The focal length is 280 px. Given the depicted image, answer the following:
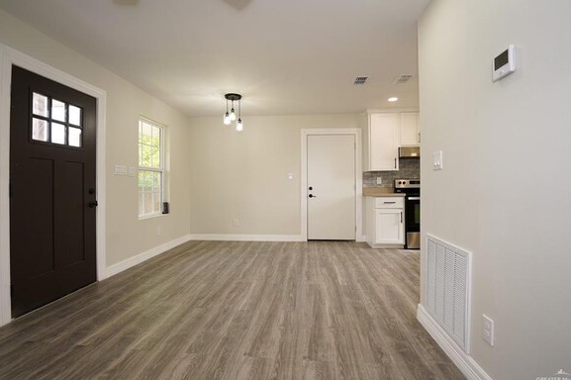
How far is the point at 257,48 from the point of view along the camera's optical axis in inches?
104

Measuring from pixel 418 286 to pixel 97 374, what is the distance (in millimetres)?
2851

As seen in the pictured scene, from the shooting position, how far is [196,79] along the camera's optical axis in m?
3.40

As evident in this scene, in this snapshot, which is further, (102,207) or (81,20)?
(102,207)

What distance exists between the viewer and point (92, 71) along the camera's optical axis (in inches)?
114

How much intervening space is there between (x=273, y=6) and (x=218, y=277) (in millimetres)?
2758

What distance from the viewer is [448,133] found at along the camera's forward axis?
178 cm

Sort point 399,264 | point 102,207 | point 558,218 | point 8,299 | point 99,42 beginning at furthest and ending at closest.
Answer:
point 399,264 → point 102,207 → point 99,42 → point 8,299 → point 558,218

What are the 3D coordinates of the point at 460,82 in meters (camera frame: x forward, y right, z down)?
(1.63, 1.02, -0.63)

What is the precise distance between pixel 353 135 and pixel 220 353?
439cm

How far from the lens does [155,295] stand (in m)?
2.68

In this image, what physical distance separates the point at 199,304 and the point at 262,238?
284 centimetres

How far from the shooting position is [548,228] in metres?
1.06

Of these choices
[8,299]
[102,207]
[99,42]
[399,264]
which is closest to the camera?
[8,299]

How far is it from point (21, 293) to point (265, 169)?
12.4 feet

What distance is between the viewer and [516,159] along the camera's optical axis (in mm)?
1204

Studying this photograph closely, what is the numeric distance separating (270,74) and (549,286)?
305cm

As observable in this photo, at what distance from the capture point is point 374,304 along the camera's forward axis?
8.26 feet

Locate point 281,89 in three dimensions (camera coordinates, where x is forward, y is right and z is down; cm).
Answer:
(381, -6, -141)

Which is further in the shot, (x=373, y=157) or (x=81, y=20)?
(x=373, y=157)

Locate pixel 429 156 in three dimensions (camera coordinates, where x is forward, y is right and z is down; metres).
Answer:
(2.05, 1.05, -0.25)

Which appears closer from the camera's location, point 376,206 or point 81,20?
point 81,20

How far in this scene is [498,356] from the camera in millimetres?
1362
